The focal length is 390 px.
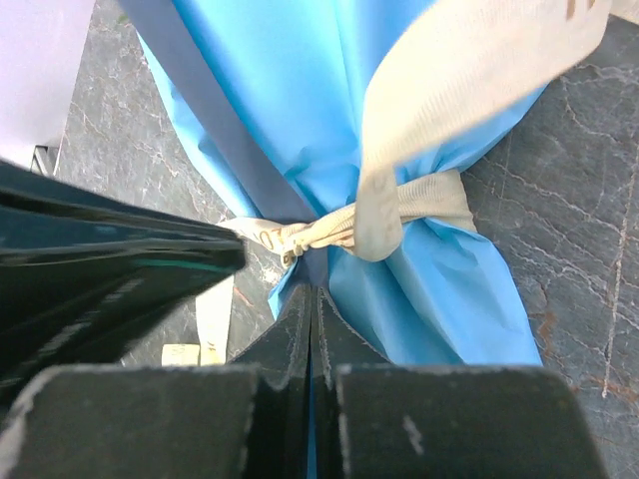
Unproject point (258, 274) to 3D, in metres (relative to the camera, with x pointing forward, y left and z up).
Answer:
(0.240, 0.037, -0.021)

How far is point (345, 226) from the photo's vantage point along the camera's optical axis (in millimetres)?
131

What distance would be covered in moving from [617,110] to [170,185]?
27.6 centimetres

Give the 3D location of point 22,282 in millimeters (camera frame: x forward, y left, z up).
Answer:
(91, 69, -10)

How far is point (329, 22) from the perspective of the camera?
137 millimetres

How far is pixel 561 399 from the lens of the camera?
32 mm

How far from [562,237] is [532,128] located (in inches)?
1.59

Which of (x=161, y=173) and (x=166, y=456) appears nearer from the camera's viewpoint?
(x=166, y=456)

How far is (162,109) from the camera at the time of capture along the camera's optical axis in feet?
1.001

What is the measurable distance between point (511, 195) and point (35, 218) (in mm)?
150

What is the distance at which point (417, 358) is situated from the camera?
12.1cm

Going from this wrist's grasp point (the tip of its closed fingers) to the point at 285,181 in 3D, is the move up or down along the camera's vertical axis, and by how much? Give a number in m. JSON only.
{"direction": "up", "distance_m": 0.044}

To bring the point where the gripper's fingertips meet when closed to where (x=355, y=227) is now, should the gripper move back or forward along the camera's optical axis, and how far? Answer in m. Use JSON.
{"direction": "back", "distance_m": 0.027}

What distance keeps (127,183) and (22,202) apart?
0.926 feet

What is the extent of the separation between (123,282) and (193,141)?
99mm

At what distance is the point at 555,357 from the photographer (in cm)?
13.8

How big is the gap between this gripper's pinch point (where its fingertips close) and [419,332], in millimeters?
43

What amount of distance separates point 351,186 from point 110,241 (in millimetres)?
82

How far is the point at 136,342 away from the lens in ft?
0.417

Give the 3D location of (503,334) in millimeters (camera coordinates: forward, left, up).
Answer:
(112, -54, -27)

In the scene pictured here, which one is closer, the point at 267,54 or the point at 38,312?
the point at 38,312

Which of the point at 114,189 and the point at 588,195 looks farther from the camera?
the point at 114,189

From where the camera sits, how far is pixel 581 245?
0.132 m

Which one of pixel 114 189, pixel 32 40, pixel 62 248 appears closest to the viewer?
pixel 62 248

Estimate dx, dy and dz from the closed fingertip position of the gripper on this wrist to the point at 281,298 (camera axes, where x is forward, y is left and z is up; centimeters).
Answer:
(1.8, 1.4, -0.4)

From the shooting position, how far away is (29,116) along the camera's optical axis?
492 millimetres

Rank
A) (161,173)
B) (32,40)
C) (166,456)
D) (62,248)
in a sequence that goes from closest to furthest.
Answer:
1. (166,456)
2. (62,248)
3. (161,173)
4. (32,40)
